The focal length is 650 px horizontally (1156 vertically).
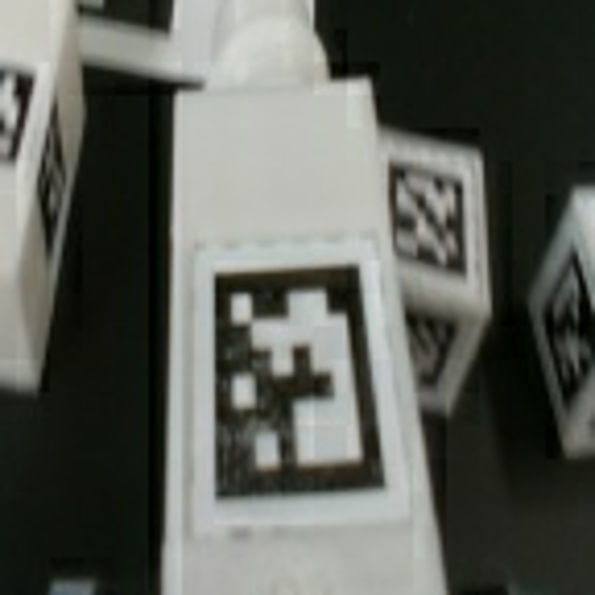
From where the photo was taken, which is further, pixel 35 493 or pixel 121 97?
pixel 121 97

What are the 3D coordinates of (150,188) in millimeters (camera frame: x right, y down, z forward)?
(-45, -19, 197)

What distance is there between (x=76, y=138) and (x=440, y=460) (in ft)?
0.377

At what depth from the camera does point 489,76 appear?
0.234 meters

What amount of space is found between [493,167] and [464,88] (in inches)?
0.83

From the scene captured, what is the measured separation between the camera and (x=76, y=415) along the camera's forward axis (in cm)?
16.8

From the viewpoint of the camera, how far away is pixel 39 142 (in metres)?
0.156

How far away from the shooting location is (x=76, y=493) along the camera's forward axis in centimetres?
16.0

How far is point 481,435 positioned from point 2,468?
0.415 ft

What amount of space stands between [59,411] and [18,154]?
3.9 centimetres

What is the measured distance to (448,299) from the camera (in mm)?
162

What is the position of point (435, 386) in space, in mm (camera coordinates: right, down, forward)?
(37, 13, 179)

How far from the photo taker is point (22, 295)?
15.0cm

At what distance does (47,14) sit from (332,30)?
10.0 centimetres

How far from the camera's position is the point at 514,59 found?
0.785ft

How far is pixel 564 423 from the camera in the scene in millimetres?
184

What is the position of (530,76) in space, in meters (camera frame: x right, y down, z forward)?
(0.082, -0.044, 0.237)

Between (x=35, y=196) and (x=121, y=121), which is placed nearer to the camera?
(x=35, y=196)

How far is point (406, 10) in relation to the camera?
0.790ft

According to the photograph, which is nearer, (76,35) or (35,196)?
(35,196)

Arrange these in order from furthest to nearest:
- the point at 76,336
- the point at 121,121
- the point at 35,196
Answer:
the point at 121,121
the point at 76,336
the point at 35,196

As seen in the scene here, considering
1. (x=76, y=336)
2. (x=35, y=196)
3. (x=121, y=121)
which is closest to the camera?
(x=35, y=196)

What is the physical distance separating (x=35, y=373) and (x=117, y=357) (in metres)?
0.021
